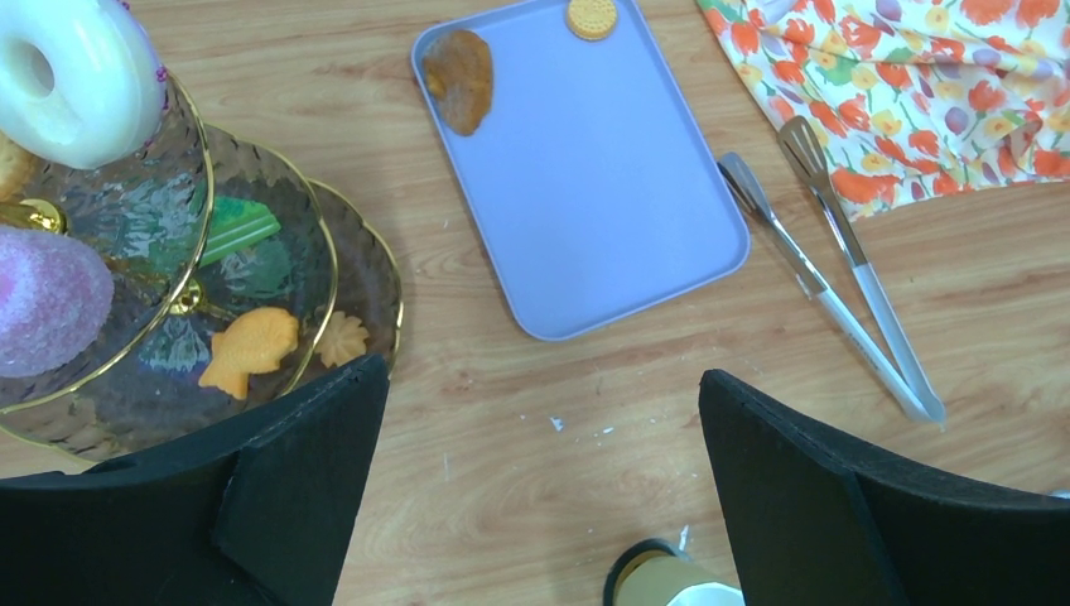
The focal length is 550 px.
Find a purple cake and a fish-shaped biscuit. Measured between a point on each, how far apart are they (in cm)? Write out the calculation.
Purple cake: at (57, 289), depth ≈ 18.9 cm
Fish-shaped biscuit: at (254, 344), depth ≈ 30.3 cm
Difference across the image ≈ 2.8 cm
Depth difference = 30.3 - 18.9 = 11.4 cm
Straight-line distance = √(difference across the image² + depth difference²) = √(2.8² + 11.4²) = 11.7 cm
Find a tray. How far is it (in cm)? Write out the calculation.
Location: (611, 224)
Edge pixels: (466, 198), (687, 106)
Apparent size = √((687 - 466)² + (198 - 106)²) = 239 px
Actual size ≈ 22.2 cm
Distance = focal length × actual size / apparent size = 550 × 22.2 / 239 = 51.1 cm
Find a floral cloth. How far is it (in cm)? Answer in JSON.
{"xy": [926, 81], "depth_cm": 53.9}
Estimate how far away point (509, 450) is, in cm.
43.2
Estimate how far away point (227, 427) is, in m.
0.094
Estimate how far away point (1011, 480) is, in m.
0.467
